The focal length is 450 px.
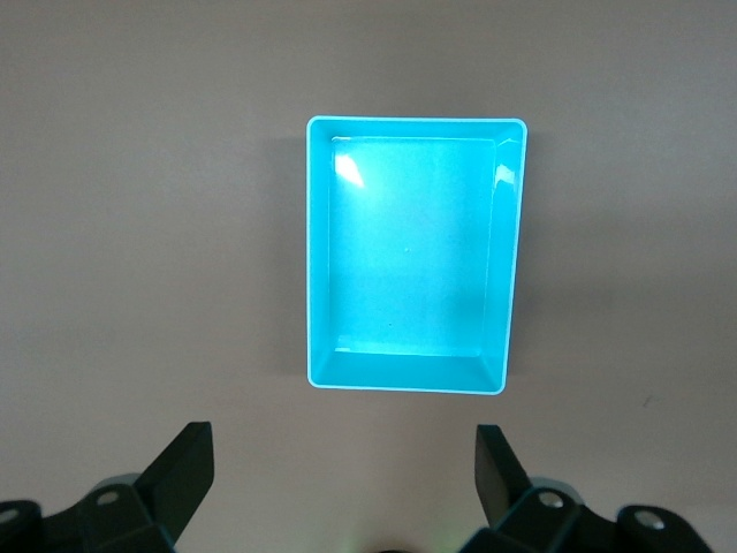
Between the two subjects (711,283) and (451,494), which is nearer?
(711,283)

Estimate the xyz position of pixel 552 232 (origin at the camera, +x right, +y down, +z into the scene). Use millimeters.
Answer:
(244, -67, 602)

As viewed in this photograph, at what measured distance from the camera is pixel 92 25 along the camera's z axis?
1.892ft

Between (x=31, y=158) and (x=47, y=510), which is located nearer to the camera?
(x=31, y=158)

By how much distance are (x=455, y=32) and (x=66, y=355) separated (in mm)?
720

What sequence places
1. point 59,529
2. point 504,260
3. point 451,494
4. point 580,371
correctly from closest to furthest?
point 59,529 < point 504,260 < point 580,371 < point 451,494

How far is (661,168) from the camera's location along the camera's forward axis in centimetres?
57.9

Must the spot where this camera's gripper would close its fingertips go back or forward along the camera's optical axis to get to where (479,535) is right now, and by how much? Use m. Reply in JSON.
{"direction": "back", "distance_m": 0.078}

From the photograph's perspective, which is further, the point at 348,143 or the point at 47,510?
the point at 47,510

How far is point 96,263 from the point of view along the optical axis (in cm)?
64.1

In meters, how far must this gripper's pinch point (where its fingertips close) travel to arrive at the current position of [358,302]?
0.471

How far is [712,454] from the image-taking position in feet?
2.154

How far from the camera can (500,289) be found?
1.835 ft

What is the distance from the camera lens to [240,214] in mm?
618

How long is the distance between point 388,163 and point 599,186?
281 mm

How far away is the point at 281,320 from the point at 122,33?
1.418 feet

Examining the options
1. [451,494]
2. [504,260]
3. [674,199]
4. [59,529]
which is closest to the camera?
[59,529]

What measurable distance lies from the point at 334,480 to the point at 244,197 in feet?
1.475

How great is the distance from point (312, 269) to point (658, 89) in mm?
491

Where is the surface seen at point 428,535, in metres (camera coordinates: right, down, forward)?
(0.091, 0.404, 0.706)

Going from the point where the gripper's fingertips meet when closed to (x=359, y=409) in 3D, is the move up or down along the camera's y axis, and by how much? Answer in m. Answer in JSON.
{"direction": "down", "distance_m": 0.129}

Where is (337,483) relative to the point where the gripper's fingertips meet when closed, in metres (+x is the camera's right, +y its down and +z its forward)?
(-0.043, 0.253, 0.531)

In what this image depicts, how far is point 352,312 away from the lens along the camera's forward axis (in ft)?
2.091

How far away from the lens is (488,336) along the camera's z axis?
0.601 meters

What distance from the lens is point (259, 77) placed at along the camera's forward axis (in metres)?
0.580

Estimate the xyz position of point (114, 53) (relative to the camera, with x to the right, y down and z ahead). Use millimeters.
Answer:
(-339, -300, 582)

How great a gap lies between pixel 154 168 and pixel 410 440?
1.761ft
